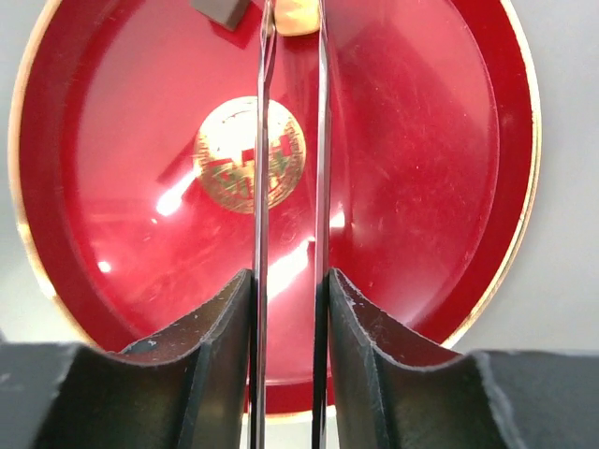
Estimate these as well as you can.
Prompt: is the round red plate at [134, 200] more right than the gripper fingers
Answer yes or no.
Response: No.

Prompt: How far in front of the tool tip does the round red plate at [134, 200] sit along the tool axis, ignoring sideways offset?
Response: It's 0.088 metres.

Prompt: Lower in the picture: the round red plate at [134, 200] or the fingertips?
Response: The fingertips are lower in the picture.

